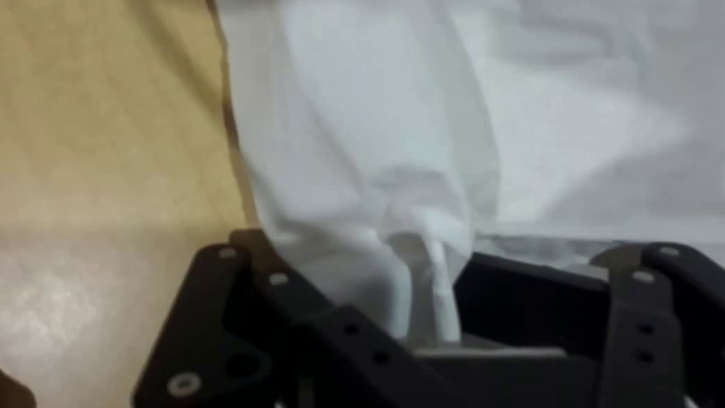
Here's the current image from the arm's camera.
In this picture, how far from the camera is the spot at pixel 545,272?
About 125 mm.

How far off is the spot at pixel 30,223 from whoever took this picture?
About 145 mm.

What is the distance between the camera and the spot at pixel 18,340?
About 148 mm.

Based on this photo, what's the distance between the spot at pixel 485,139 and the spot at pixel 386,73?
About 33 mm.

